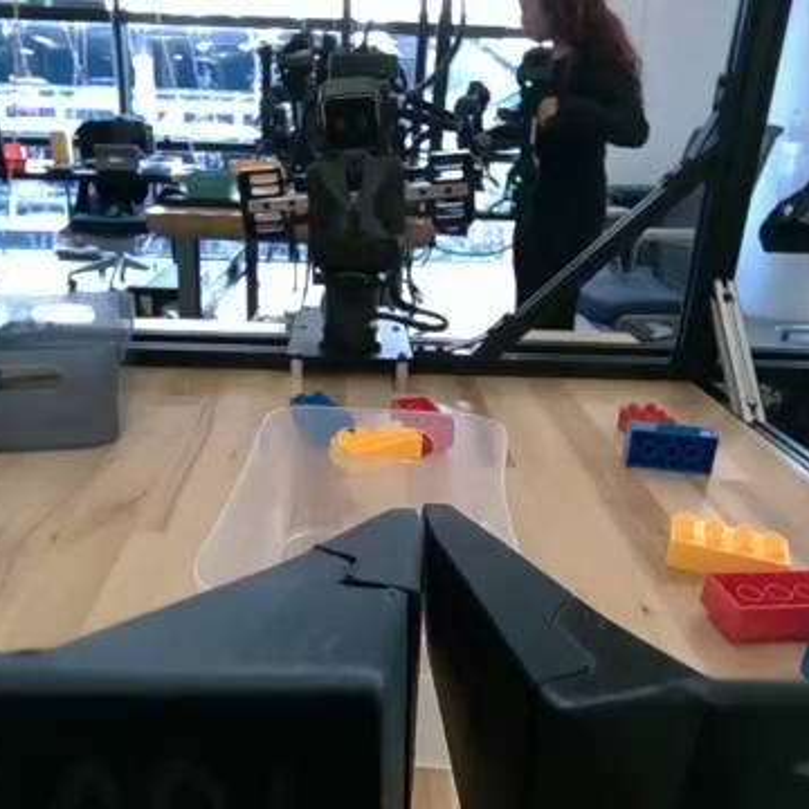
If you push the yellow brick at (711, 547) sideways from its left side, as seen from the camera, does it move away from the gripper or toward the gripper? Away from the gripper
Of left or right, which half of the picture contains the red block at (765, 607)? Right
